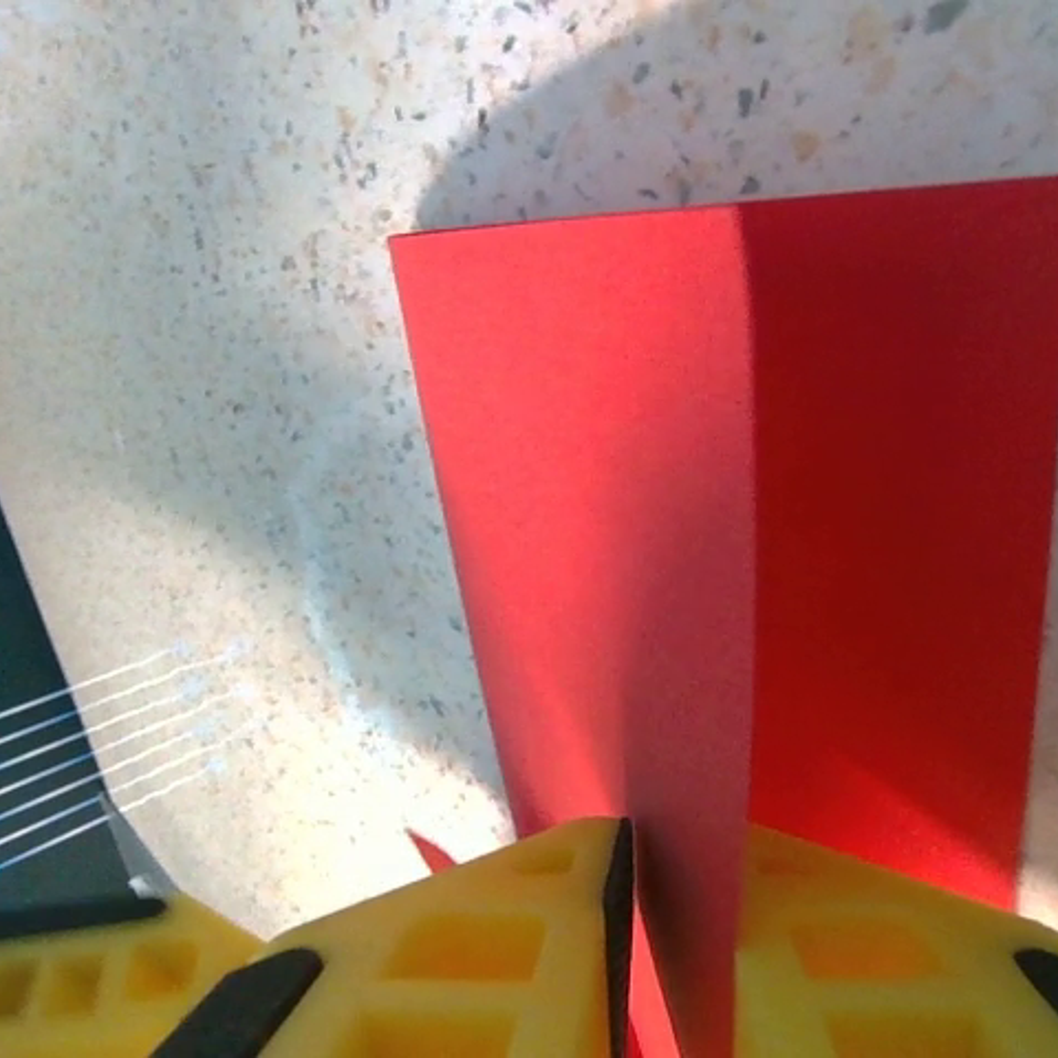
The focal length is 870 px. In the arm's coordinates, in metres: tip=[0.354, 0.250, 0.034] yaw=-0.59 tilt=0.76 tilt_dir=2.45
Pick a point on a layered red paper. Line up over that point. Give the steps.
Layered red paper: at (785, 644)
Spot straight below the gripper: (661, 858)
Gap right in the image ≈ 0.006 m
Gap up in the image ≈ 0.023 m
Image right, in the arm's axes = (cos(yaw), sin(yaw)) = (cos(-0.59), sin(-0.59)) = (0.831, -0.556)
Image up, in the arm's axes = (-sin(yaw), cos(yaw)) = (0.556, 0.831)
Move = gap right × image right + gap up × image up = 0.006 × (0.831, -0.556) + 0.023 × (0.556, 0.831) = (0.018, 0.016) m
Goal = tip + move = (0.354, 0.250) + (0.018, 0.016) = (0.372, 0.266) m
Length of the move = √(0.018² + 0.016²) = 0.024 m
Lined up before the move (within 0.02 m)? 0.024 ≥ 0.02, so no
